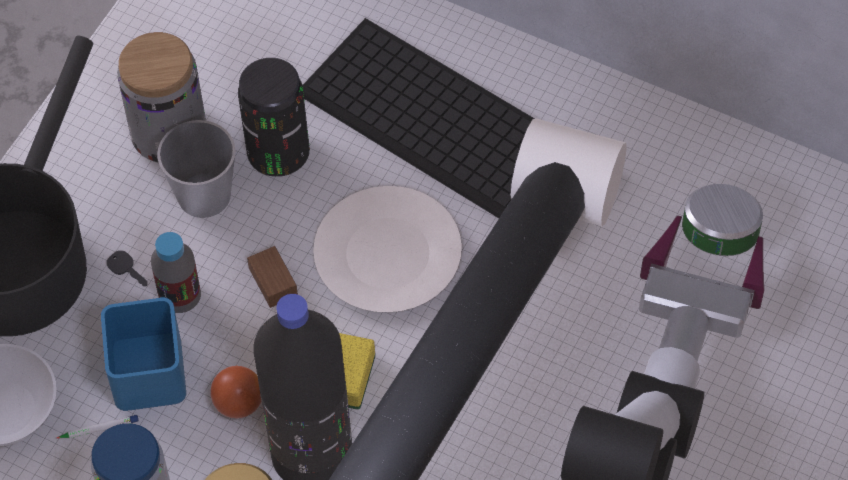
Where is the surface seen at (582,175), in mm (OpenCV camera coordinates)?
(152, -62, 2413)

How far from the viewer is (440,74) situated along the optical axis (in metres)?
2.93

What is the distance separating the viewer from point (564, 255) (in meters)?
2.81

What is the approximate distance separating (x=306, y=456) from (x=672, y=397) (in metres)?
0.39

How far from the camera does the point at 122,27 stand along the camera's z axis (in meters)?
3.00

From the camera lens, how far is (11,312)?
273.0 centimetres

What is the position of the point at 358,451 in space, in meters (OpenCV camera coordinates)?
(-0.056, 0.180, 2.140)

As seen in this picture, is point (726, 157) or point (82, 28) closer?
point (726, 157)

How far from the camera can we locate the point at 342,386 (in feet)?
8.32

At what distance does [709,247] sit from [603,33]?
32.8cm

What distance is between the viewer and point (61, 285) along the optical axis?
2.74 meters

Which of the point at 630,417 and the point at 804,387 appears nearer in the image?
the point at 630,417

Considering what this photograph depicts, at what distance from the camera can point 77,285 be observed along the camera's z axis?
9.133ft

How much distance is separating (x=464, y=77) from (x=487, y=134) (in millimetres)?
85

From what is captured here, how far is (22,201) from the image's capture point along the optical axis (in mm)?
2840

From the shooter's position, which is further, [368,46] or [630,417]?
[368,46]

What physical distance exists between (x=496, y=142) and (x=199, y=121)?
341mm
